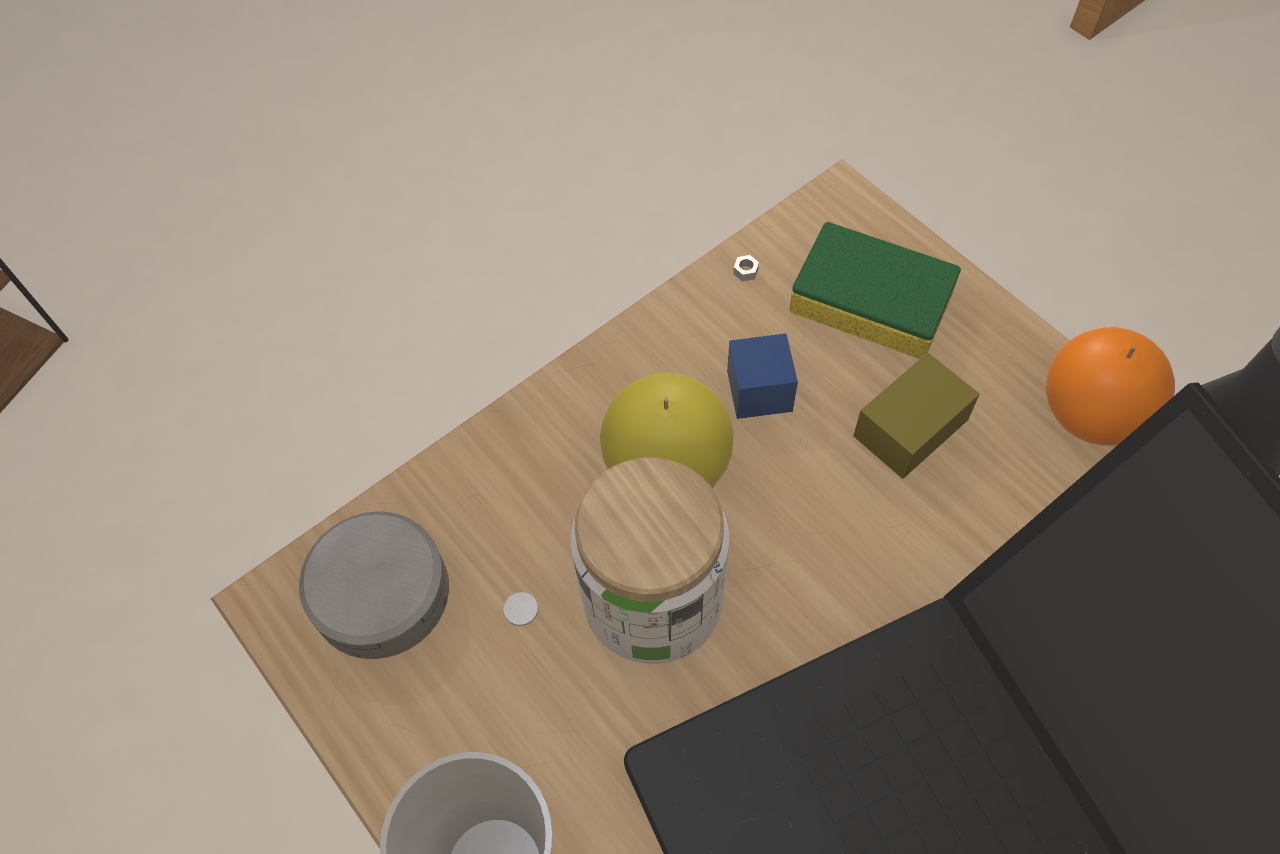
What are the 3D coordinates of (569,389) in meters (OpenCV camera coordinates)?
(-0.048, -0.026, 0.766)

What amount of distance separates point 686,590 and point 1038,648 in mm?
204

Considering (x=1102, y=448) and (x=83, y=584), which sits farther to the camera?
(x=83, y=584)

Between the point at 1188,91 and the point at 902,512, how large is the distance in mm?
1821

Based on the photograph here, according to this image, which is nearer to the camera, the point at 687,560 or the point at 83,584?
the point at 687,560

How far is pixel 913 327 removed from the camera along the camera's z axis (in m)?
0.747

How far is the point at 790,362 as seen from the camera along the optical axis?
72.7 cm

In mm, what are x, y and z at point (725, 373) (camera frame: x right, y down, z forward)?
(59, -37, 769)

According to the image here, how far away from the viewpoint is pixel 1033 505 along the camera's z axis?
71.3 centimetres

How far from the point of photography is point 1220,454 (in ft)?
1.738

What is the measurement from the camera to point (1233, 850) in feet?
1.784

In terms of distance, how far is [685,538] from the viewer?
58.7 centimetres

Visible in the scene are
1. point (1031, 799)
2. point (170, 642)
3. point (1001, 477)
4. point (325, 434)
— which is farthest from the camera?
point (325, 434)

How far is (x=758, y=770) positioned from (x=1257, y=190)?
185.1cm

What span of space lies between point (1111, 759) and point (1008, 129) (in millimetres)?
1746

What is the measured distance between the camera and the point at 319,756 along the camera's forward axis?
25.58 inches

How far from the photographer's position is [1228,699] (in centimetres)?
53.8
